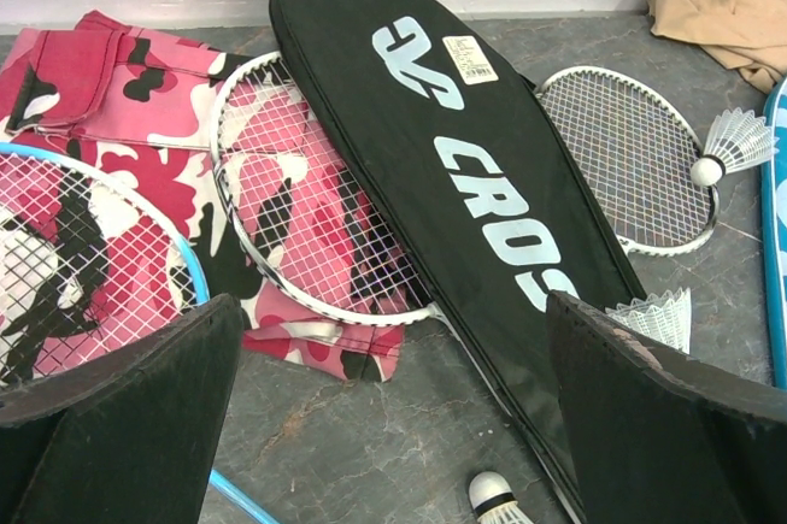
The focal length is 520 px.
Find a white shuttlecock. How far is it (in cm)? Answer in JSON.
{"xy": [740, 148], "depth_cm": 49.2}
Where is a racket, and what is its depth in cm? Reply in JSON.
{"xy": [626, 133], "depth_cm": 53.2}
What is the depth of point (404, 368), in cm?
36.8
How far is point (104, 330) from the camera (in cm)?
32.1
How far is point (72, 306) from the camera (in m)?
0.320
